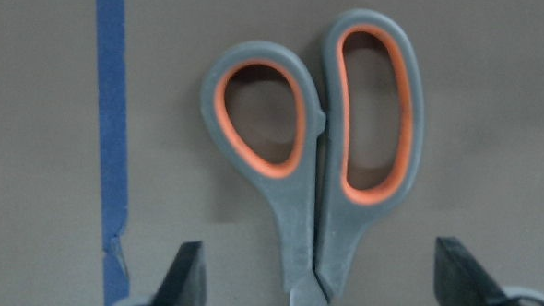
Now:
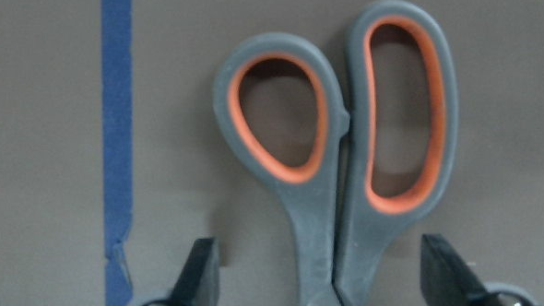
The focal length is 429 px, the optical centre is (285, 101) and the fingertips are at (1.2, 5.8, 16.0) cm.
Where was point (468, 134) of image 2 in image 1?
[434, 130]
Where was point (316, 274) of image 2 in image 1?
[298, 262]
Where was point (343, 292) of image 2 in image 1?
[323, 278]
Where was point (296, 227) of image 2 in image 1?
[278, 218]
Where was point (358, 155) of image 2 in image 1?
[334, 152]
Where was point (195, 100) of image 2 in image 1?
[185, 104]
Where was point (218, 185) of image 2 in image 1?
[207, 181]
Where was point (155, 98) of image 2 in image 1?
[147, 102]
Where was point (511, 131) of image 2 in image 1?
[473, 127]
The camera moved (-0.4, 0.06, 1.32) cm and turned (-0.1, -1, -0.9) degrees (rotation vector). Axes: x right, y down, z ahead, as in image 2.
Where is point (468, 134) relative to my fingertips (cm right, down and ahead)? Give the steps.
In image 1: (434, 130)
Lens distortion: small
With the camera's turn undone = (434, 130) rotated by (0.1, 1, 0.9) degrees = (442, 132)
Shift in x = 442 - 468 = -26 px
Pixels from centre = 442 - 285 = 157 px
Depth = (focal length * move right - pixels from centre * move ahead) / shift = (429 * (-0.4) - 157 * 1.32) / (-26) = (-171.6 - 207.24) / (-26) = -378.84 / (-26) = 14.6 cm
Right of the camera = (x - centre x) * depth / focal length = (468 - 285) * 14.6 / 429 = 6.2 cm
Down from the camera = (y - centre y) * depth / focal length = (134 - 101) * 14.6 / 429 = 1.1 cm
From the fingertips = (right, down, depth) - fingertips = (6.2, 1.1, 14.6) - (1.2, 5.8, 16.0) = (5.0, -4.7, -1.4) cm
Between the fingers? no
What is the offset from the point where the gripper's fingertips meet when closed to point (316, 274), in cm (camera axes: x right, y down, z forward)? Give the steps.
In image 1: (298, 262)
Lens distortion: small, but the point shifts too little to triangulate reliably
Depth: about 14.4 cm
Right of the camera = (x - centre x) * depth / focal length = (316 - 285) * 14.4 / 429 = 1.0 cm
Down from the camera = (y - centre y) * depth / focal length = (274 - 101) * 14.4 / 429 = 5.8 cm
From the fingertips = (right, down, depth) - fingertips = (1.0, 5.8, 14.4) - (1.2, 5.8, 16.0) = (-0.2, 0.0, -1.6) cm
Between the fingers? yes
